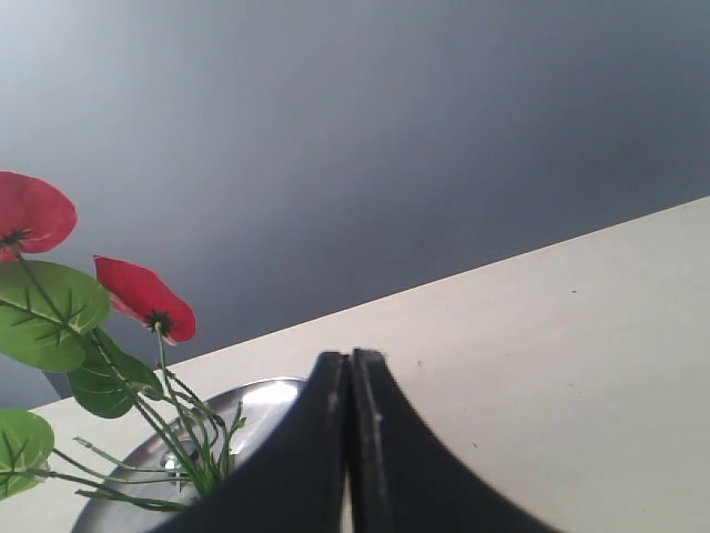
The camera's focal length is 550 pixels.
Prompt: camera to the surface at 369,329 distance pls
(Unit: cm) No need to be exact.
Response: Around 65 cm.

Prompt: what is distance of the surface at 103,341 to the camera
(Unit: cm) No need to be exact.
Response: 42 cm.

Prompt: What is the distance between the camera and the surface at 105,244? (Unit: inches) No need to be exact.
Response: Depth: 41 in.

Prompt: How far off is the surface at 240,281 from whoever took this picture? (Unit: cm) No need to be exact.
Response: 106 cm from the camera.

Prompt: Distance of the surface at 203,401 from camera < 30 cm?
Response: No

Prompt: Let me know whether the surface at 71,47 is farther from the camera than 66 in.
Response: No

